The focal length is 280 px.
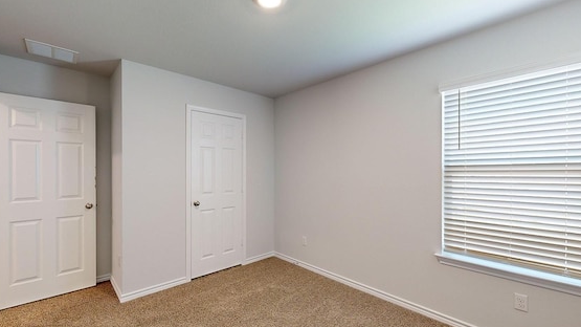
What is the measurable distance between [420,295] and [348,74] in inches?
90.8

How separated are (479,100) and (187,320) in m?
2.99

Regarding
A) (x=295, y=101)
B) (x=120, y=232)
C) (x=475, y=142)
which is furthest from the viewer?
(x=295, y=101)

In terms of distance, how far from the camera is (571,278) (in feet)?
5.92

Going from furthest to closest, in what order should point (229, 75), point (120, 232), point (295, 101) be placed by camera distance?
point (295, 101)
point (229, 75)
point (120, 232)

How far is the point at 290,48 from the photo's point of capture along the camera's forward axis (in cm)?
246

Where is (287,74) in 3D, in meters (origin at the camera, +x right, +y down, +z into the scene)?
(-0.04, -0.98, 3.10)

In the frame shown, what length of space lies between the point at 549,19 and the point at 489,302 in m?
2.02

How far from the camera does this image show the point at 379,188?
110 inches

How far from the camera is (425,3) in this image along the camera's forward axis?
182 centimetres

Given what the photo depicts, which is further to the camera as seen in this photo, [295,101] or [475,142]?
[295,101]

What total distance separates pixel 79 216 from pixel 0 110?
118 cm

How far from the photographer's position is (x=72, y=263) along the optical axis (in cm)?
281

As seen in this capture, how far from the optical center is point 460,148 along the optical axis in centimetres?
229

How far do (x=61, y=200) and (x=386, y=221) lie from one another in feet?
10.8

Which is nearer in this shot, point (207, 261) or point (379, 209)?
point (379, 209)

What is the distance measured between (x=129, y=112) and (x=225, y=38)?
126 cm

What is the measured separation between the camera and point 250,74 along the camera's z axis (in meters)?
3.11

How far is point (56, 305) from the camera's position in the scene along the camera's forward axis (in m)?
2.51

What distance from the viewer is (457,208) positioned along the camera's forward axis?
90.5 inches

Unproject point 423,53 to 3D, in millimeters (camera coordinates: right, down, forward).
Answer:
(1171, -961, 2482)

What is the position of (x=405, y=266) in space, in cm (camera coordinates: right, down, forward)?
(107, 97, 257)

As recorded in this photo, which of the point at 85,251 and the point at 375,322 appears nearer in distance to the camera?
the point at 375,322
